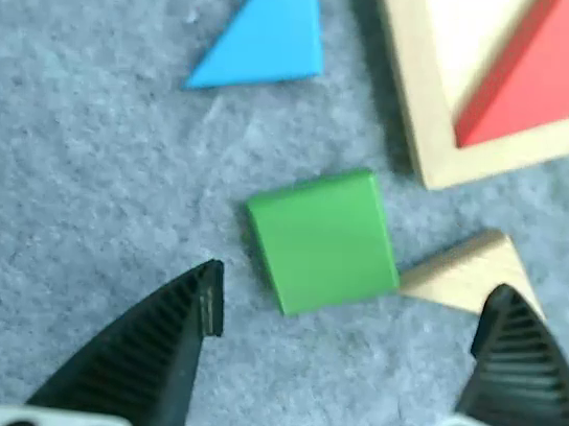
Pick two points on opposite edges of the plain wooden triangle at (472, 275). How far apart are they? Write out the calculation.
Physical size ≈ 2.3 cm
Edge pixels: (470, 312), (476, 234)
Size in the image = sqrt((476 - 470)^2 + (312 - 234)^2) = 78 px
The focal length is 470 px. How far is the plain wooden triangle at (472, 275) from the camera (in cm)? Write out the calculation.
Depth = focal length * physical size / size in the image = 470 * 2.3 / 78 = 13.9 cm
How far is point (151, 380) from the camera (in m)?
0.084
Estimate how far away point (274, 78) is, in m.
0.117
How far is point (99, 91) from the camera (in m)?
0.127
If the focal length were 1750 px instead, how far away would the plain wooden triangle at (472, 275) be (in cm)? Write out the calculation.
Depth = focal length * physical size / size in the image = 1750 * 2.3 / 78 = 51.6 cm
